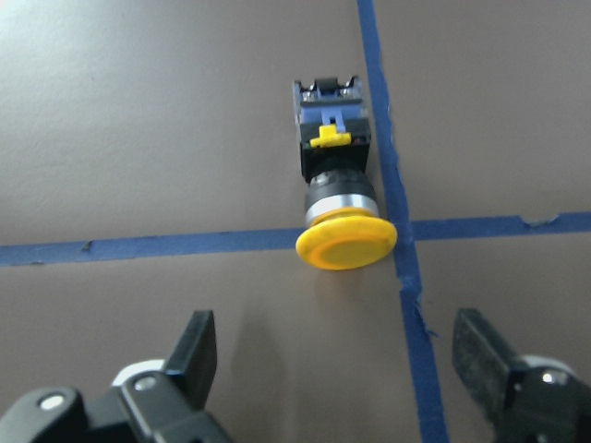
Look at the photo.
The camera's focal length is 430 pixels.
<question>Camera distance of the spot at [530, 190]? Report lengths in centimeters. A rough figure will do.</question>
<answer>20</answer>
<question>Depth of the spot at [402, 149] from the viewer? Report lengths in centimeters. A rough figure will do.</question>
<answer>21</answer>
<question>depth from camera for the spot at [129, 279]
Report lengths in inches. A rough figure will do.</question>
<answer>7</answer>
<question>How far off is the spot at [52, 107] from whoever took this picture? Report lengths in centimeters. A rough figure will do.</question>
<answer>23</answer>
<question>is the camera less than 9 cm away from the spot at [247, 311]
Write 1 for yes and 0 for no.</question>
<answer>0</answer>
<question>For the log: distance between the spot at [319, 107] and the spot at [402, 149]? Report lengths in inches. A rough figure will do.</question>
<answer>2</answer>
